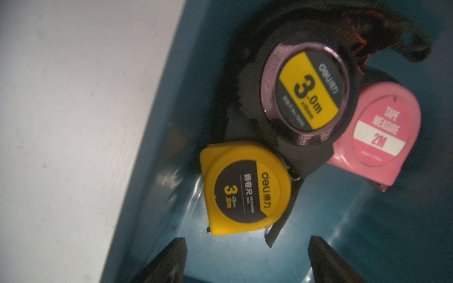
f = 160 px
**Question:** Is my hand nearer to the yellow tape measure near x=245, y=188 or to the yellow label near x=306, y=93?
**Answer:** yellow tape measure

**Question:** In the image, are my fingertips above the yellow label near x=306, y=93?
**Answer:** no

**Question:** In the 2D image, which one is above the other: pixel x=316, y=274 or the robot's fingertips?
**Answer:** the robot's fingertips

